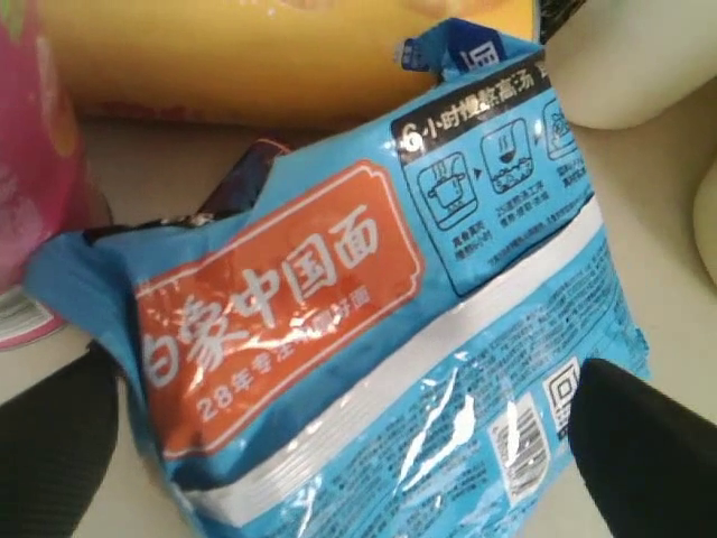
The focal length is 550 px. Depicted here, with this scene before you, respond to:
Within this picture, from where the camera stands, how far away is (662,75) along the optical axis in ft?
0.716

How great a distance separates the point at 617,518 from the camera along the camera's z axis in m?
0.103

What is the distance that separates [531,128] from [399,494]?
4.02 inches

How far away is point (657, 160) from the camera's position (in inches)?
10.58

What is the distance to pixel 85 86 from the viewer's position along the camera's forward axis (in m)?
0.165

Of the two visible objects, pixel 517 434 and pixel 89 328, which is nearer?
pixel 89 328

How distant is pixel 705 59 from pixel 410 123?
0.144 meters

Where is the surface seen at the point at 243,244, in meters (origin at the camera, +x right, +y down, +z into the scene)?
(-0.024, 0.000, 0.118)

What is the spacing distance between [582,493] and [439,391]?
9.7 cm

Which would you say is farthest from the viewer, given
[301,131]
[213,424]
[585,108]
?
[585,108]

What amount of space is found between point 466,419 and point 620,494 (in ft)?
0.154

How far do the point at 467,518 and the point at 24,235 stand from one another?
0.132 meters

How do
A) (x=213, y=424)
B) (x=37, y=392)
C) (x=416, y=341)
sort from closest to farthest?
(x=37, y=392) < (x=213, y=424) < (x=416, y=341)

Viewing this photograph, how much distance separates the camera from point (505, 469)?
0.155 metres

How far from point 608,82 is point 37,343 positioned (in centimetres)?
22.9

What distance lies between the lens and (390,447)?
0.440 feet

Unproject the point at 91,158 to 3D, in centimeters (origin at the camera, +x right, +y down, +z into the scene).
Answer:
(-9.4, -3.1, 19.7)

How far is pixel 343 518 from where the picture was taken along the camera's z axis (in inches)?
5.07

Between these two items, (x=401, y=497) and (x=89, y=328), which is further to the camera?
(x=401, y=497)

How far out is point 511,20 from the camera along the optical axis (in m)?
0.180

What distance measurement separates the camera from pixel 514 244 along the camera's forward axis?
5.92 inches

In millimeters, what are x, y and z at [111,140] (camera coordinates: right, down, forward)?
(-89, -38, 201)

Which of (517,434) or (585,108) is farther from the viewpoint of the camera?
(585,108)
